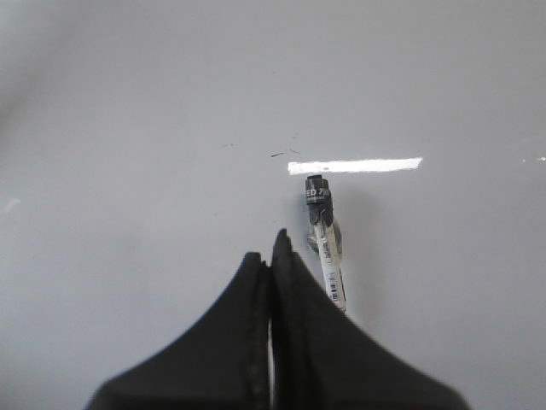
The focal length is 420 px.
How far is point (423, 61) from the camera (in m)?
0.376
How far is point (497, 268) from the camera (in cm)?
37.1
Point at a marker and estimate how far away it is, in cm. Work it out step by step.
Position in the image: (327, 238)
Edges: (310, 245), (340, 242)
Size in the image = √((340 − 310)² + (245 − 242)²) = 30 px
Real size ≈ 2.5 cm
Distance from the camera = focal length × real size ÷ size in the image = 420 × 2.5 ÷ 30 = 35.0 cm
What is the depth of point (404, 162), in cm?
37.3
